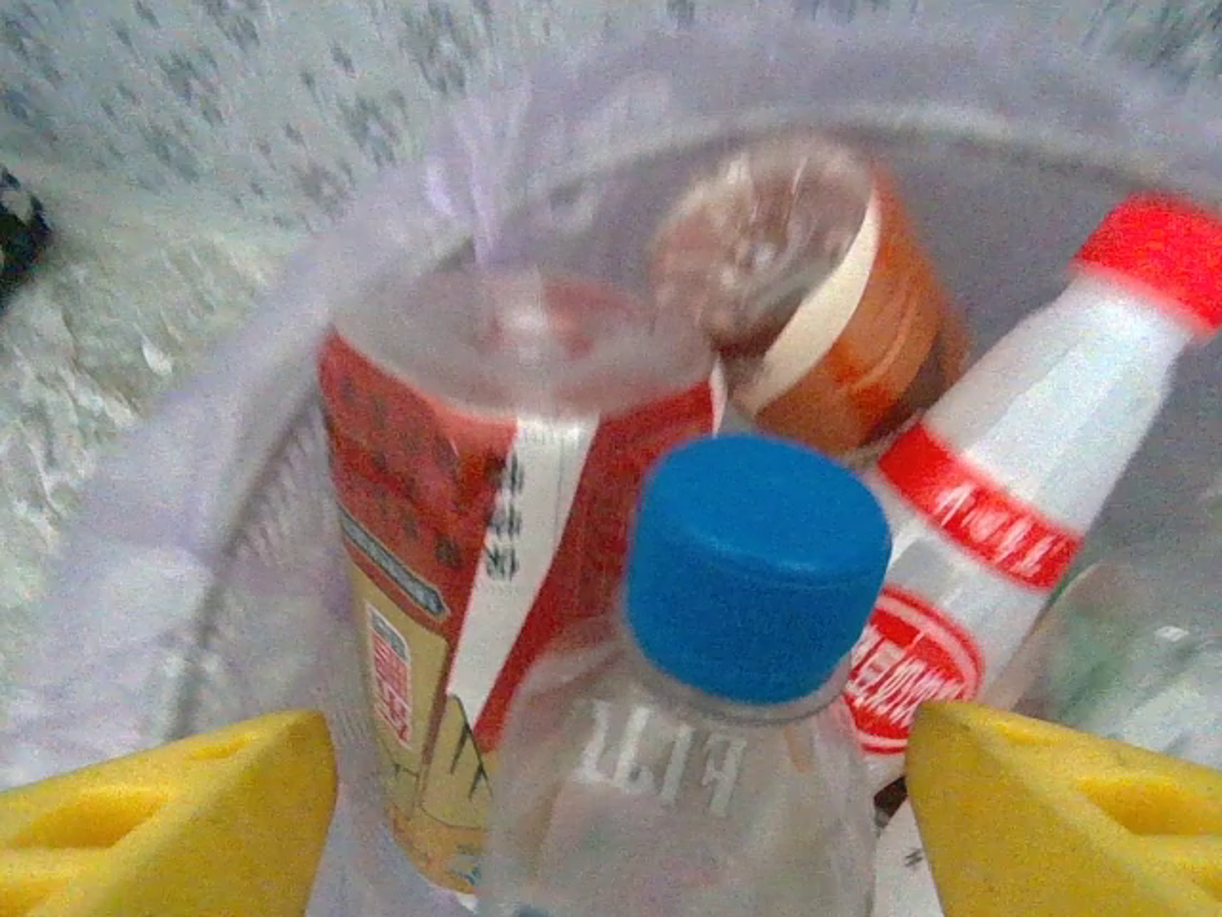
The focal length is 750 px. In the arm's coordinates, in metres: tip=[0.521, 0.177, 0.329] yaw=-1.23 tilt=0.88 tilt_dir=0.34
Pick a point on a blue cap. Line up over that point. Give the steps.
Blue cap: at (760, 543)
Where the gripper would land: (621, 741)
Gap right in the image ~ 0.015 m
Gap up in the image ~ 0.017 m
Image right, in the arm's axes = (cos(yaw), sin(yaw)) = (cos(-1.23), sin(-1.23)) = (0.334, -0.942)
Image up, in the arm's axes = (-sin(yaw), cos(yaw)) = (0.942, 0.334)
Move = gap right * image right + gap up * image up = 0.015 * (0.334, -0.942) + 0.017 * (0.942, 0.334) = (0.021, -0.008) m
Target = tip + move = (0.521, 0.177) + (0.021, -0.008) = (0.542, 0.169) m
Length of the move = sqrt(0.021**2 + (-0.008)**2) = 0.022 m
Already lined up (within 0.02 m)? 0.022 >= 0.02, so no
